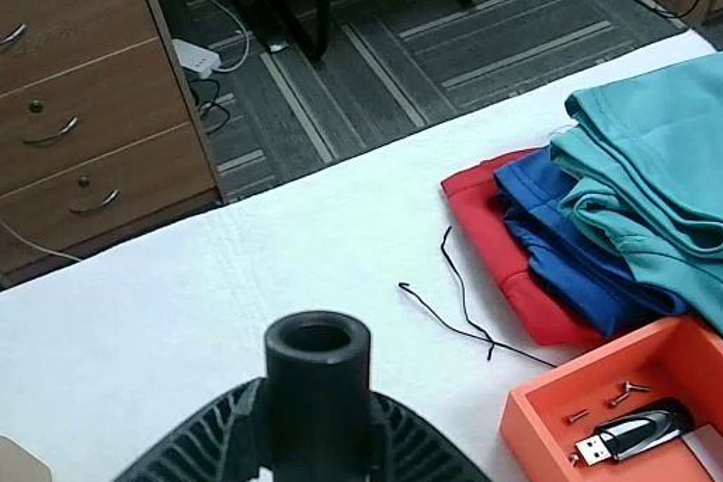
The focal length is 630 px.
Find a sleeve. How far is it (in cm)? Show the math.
Pixel: (317, 398)
Endpoints: (264, 416), (372, 416)
Span in the image = 372 - 264 = 108 px
Real span ≈ 2.2 cm
Distance from the camera = focal length × real span / span in the image = 630 × 2.2 / 108 = 12.8 cm
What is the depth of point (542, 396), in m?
0.304
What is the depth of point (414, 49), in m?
1.468
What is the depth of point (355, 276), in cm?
39.8
